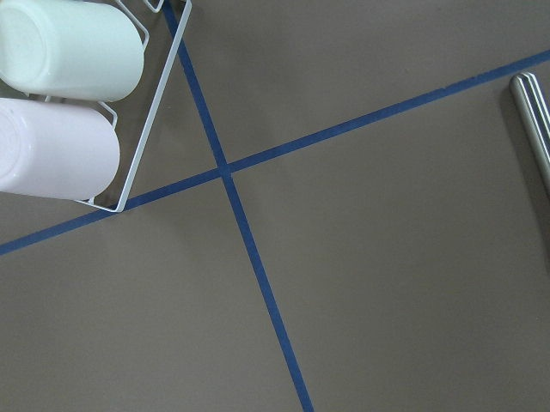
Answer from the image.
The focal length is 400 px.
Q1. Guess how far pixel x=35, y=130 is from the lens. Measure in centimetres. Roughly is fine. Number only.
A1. 24

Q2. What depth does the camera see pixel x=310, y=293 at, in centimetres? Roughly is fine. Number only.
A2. 39

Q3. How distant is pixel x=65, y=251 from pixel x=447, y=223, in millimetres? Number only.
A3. 380

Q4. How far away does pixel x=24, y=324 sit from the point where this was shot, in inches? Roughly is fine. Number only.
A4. 16

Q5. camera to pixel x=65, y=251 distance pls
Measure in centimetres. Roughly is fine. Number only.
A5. 40

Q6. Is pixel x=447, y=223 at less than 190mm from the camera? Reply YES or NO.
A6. NO

